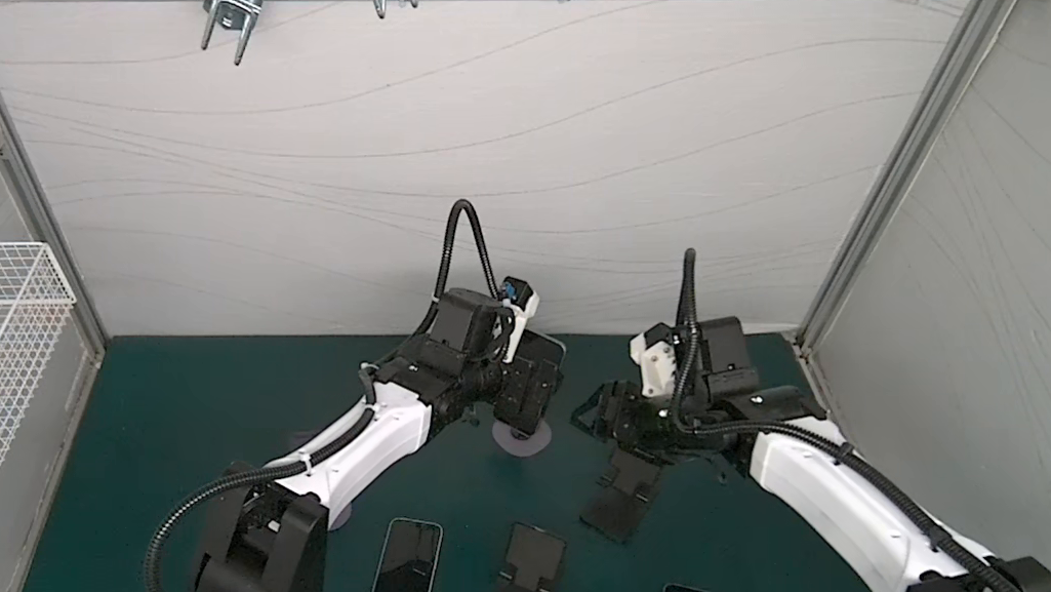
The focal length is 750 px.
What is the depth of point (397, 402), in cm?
69.5
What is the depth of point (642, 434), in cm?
79.1
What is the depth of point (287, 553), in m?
0.556
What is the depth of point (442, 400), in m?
0.725
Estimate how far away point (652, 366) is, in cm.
83.3
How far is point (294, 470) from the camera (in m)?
0.584
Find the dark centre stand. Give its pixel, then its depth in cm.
(526, 584), 91.5 cm
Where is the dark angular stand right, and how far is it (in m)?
(617, 509), 1.020 m
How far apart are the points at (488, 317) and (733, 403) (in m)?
0.252
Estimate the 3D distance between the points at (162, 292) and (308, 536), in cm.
78.2
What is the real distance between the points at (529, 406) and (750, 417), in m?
0.293
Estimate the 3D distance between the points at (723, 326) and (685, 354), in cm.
4.2
